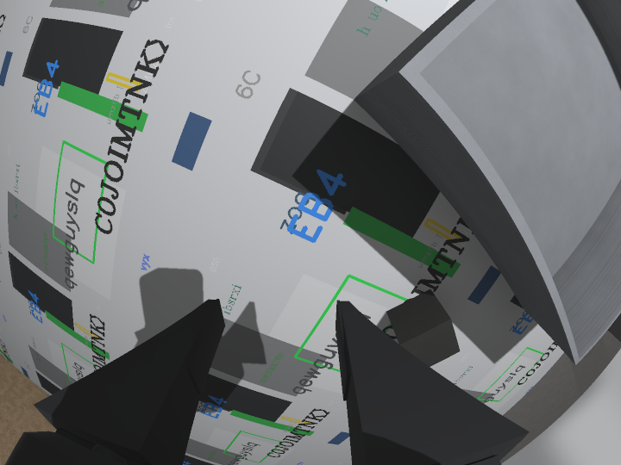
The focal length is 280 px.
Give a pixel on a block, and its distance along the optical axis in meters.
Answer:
[424,328], 0.177 meters

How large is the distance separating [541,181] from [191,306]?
306 millimetres

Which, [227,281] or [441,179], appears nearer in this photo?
[441,179]

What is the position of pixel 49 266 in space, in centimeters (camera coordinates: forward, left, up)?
(19.9, 26.7, -3.5)

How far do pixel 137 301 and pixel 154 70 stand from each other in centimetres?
18.8

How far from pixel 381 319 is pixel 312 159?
137 millimetres

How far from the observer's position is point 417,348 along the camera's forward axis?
0.179 metres

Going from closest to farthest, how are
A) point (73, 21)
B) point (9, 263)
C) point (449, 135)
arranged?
1. point (449, 135)
2. point (73, 21)
3. point (9, 263)

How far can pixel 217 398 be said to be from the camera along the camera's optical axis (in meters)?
0.255

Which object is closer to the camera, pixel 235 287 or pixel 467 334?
pixel 235 287

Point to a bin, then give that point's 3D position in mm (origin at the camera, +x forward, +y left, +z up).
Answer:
[526,144], at (163, -165, 68)

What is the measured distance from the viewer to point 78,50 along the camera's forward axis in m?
0.133

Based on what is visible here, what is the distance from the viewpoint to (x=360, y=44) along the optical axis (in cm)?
14.6

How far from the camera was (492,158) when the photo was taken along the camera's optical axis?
168 mm

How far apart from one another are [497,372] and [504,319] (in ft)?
0.301

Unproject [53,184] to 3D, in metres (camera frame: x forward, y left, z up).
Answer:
(0.170, 0.224, 0.042)

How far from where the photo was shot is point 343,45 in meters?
0.146

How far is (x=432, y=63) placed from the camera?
0.146 meters

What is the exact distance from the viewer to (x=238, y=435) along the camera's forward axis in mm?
286
